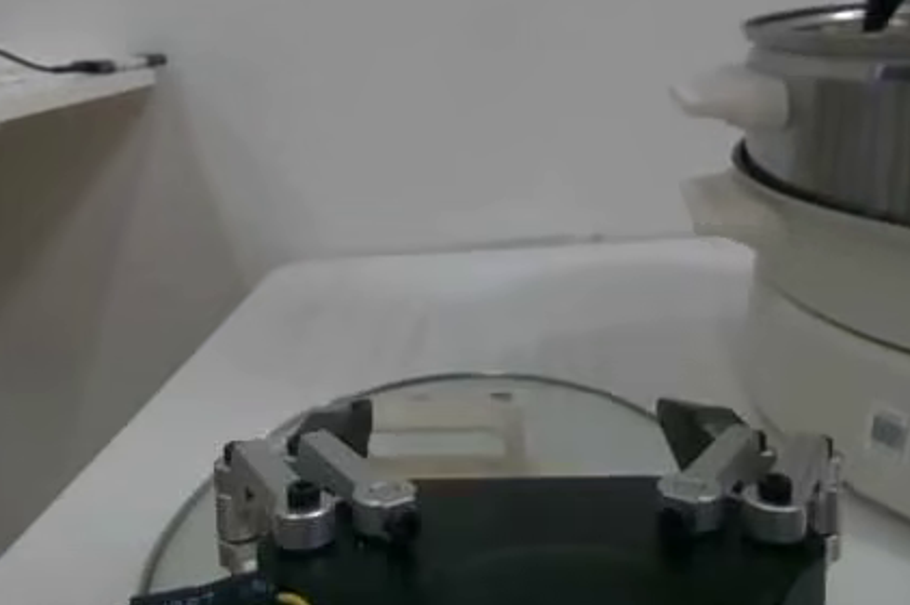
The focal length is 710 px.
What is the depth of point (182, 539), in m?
0.36
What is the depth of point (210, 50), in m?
0.69
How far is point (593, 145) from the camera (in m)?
0.68
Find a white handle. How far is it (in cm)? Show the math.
Position in the image: (729, 96)
Opposite edges: (673, 97), (785, 97)
Apparent size = 785 - 673 = 112 px
Physical size: about 5.1 cm
Depth = focal length * physical size / apparent size = 710 * 5.1 / 112 = 32.3 cm
